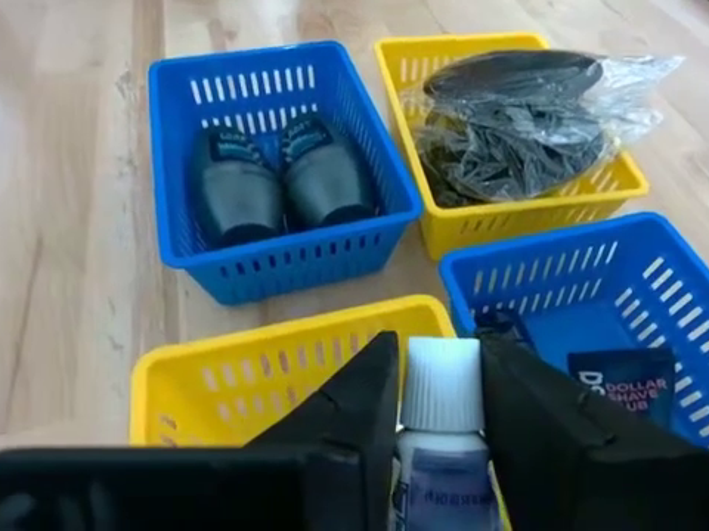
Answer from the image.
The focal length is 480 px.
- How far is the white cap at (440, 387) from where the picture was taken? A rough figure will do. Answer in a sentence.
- It's 9 cm away.
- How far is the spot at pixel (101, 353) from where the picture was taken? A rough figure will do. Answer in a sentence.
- It's 24 cm away.
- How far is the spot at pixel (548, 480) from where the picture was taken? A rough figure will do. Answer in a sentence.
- It's 7 cm away.
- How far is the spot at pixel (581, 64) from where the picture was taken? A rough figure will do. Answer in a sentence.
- It's 24 cm away.
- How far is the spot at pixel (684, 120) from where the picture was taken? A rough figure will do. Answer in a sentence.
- It's 35 cm away.
